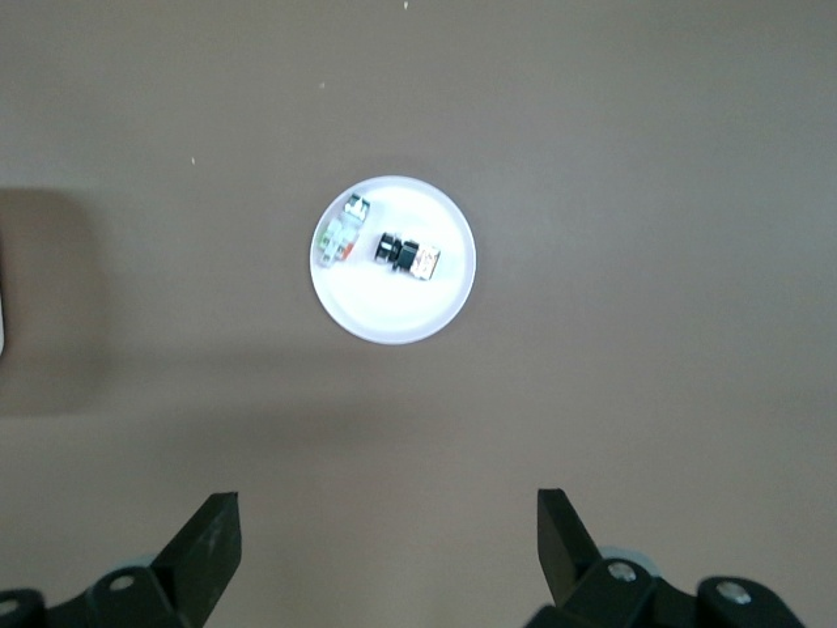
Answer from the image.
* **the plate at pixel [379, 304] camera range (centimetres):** 58.3
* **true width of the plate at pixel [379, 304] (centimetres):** 18.5
